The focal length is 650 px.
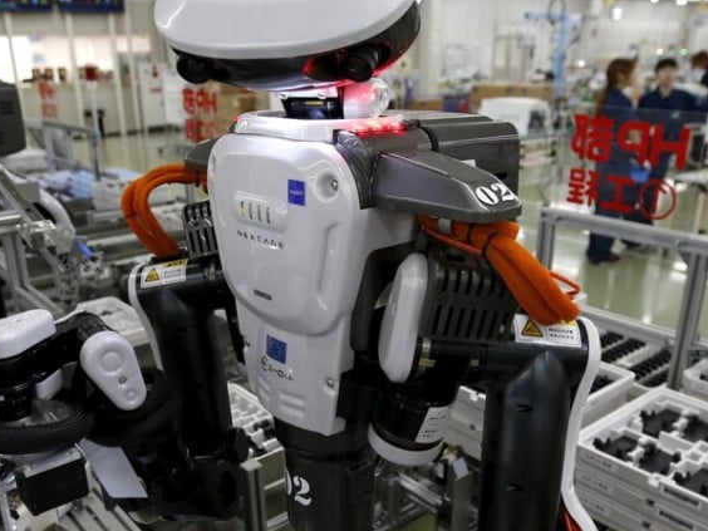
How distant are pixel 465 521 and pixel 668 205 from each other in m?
4.36

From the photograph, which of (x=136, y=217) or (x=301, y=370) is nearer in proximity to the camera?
(x=301, y=370)

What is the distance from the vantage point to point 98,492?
2.11 meters

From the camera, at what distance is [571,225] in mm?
2969

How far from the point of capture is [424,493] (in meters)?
2.63

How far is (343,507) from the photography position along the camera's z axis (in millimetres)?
1466

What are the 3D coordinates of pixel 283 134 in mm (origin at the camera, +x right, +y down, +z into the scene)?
(-131, -240, 1192)

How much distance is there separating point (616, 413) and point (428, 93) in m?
12.8

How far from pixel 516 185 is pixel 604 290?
5.09 m

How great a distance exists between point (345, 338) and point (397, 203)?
0.97 ft

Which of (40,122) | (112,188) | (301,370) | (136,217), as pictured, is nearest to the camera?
(301,370)

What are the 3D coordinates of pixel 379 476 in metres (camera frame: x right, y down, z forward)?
(0.10, 0.89, 2.75)

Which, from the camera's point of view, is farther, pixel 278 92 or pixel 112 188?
pixel 112 188

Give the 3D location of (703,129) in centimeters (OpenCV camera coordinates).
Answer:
(351, -137, 674)

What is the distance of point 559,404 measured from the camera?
1222 millimetres

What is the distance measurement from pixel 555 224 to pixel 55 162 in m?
5.94

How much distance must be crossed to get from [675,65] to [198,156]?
6.29m

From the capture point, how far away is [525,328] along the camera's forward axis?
125 cm

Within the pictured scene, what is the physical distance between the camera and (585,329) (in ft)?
4.20

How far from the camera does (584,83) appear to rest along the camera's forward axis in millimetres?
13424

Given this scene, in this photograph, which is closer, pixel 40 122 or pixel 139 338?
pixel 139 338

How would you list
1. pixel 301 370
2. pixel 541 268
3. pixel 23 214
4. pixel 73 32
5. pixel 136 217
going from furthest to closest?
pixel 73 32, pixel 23 214, pixel 136 217, pixel 301 370, pixel 541 268

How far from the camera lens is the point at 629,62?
6.23 metres
